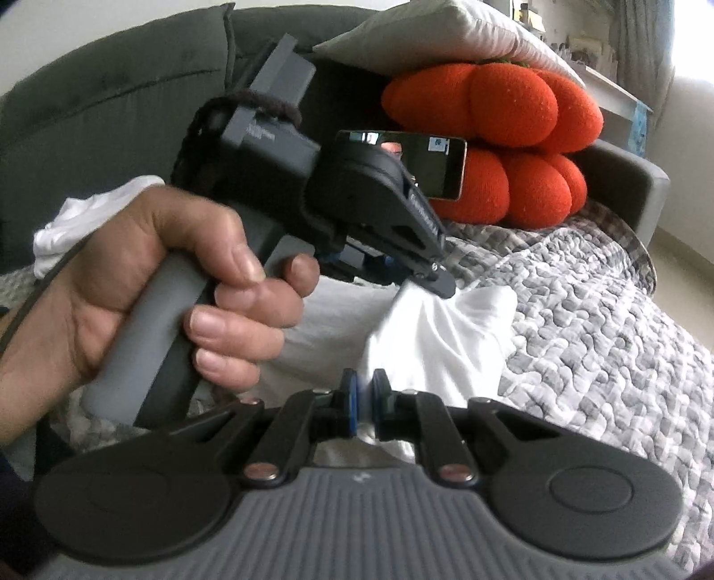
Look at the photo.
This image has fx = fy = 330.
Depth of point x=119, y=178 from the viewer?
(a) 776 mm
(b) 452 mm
(b) 452 mm
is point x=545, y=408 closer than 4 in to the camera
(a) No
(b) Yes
(a) No
